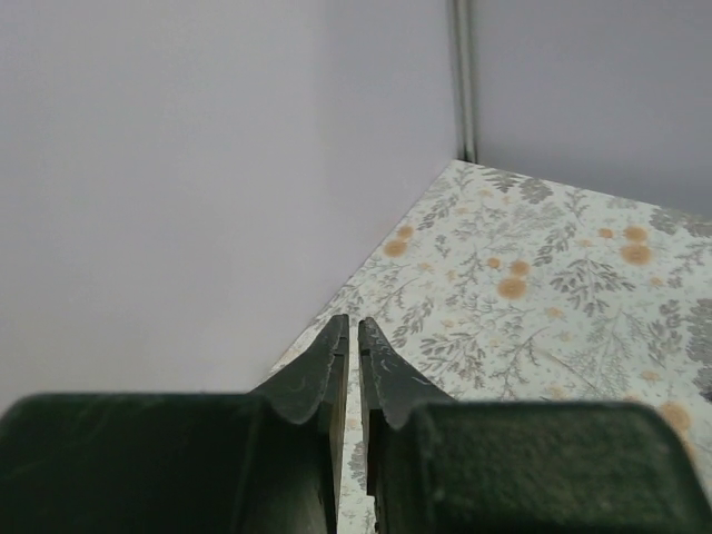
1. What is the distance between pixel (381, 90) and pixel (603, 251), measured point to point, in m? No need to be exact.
0.40 meters
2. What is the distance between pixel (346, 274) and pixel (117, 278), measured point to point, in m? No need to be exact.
0.36 meters
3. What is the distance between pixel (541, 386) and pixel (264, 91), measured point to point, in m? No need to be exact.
0.47 meters
